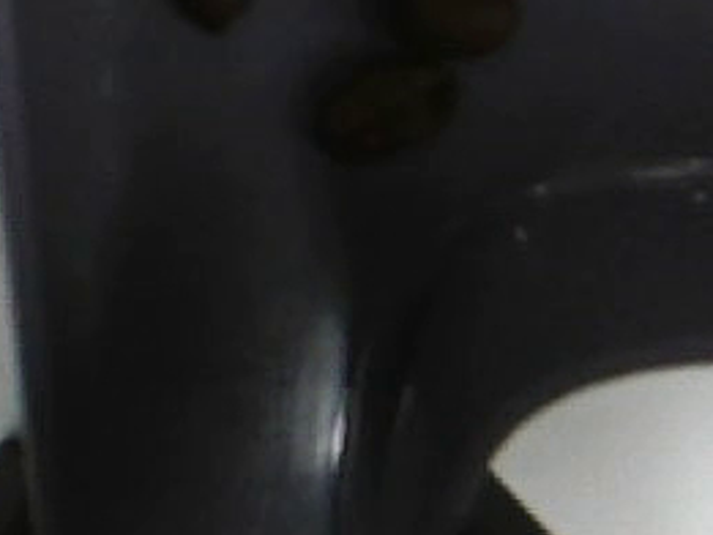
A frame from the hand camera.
**Find the distance between pixel 673,47 and the camera.**
That's 123 millimeters.

**Looking at this photo, what's the depth of pixel 607,189?**
Somewhere near 130 millimeters.

**Less than 300 millimeters between the lens and pixel 206,287?**
yes

